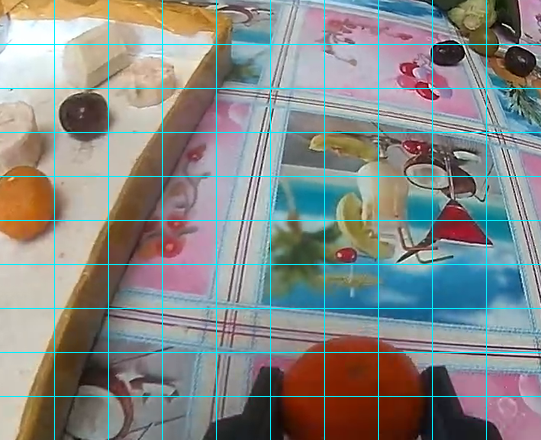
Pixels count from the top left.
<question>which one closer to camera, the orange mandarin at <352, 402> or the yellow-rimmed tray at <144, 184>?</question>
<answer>the orange mandarin</answer>
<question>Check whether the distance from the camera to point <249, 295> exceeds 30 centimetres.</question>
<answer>nope</answer>
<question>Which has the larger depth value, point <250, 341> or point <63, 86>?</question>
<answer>point <63, 86></answer>
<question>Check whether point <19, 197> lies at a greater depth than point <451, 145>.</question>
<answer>nope</answer>
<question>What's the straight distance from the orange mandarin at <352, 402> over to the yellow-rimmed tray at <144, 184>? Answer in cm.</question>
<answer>around 12.5 centimetres</answer>
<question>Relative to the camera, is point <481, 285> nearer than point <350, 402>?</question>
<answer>nope</answer>
